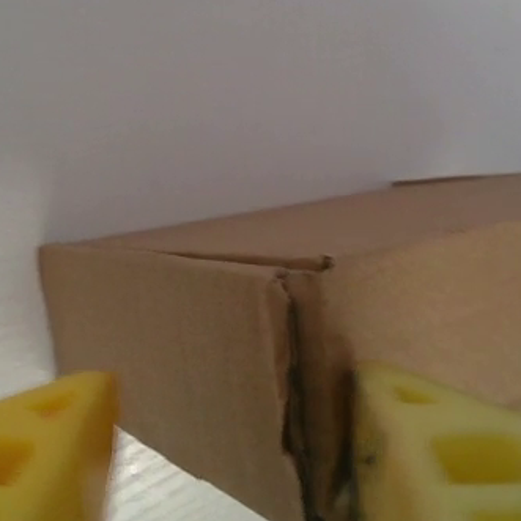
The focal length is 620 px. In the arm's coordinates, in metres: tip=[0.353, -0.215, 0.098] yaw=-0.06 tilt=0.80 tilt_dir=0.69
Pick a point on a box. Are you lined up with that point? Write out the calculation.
Box: pixel (430, 266)
Going straight down, the gripper lands at: (232, 398)
Offset right in the picture ~ 0.032 m
Offset up in the picture ~ 0.019 m
Picture right, in the arm's axes = (cos(yaw), sin(yaw)) = (cos(-0.06), sin(-0.06)) = (0.998, -0.060)
Picture up, in the arm's axes = (-sin(yaw), cos(yaw)) = (0.060, 0.998)
Move = offset right * picture right + offset up * picture up = 0.032 * (0.998, -0.060) + 0.019 * (0.060, 0.998) = (0.033, 0.017) m
New position = tip + move = (0.353, -0.215) + (0.033, 0.017) = (0.386, -0.198) m
Length of the move = sqrt(0.033**2 + 0.017**2) = 0.037 m
Lined up (within 0.02 m)? 0.037 >= 0.02, so no
